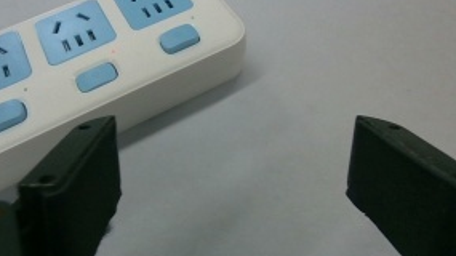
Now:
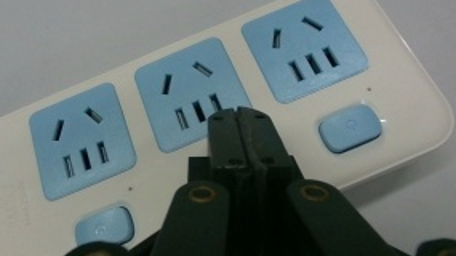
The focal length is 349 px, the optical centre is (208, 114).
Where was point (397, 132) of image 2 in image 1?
[210, 37]
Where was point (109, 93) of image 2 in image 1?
[14, 36]
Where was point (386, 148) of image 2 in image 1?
[202, 46]
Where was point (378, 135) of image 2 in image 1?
[198, 40]
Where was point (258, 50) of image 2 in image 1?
[121, 4]
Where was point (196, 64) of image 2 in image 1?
[78, 15]
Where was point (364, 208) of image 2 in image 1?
[207, 109]
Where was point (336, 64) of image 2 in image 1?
[172, 7]
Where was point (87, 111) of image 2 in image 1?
out of view
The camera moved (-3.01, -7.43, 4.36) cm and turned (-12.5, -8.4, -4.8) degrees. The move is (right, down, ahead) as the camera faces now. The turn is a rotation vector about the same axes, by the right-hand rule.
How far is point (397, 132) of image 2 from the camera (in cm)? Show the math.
In image 1: (210, 37)
Lens distortion: small
Corrected for the turn = (210, 37) rotated by (12.5, 8.4, 4.8) degrees = (274, -47)
Parallax in y = -47 - 132 = -179 px
Pixels from centre = -47 - 114 = -161 px
Depth = (focal length * move down - pixels from centre * move ahead) / parallax = (349 * (-7.43) - (-161) * 4.36) / (-179) = (-2593.07 - (-701.96)) / (-179) = -1891.11 / (-179) = 10.6 cm
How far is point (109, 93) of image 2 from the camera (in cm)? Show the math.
In image 1: (14, 36)
Lens distortion: small
Corrected for the turn = (14, 36) rotated by (12.5, 8.4, 4.8) degrees = (75, -55)
Parallax in y = -55 - 93 = -148 px
Pixels from centre = -55 - 114 = -169 px
Depth = (focal length * move down - pixels from centre * move ahead) / parallax = (349 * (-7.43) - (-169) * 4.36) / (-148) = (-2593.07 - (-736.84)) / (-148) = -1856.23 / (-148) = 12.5 cm
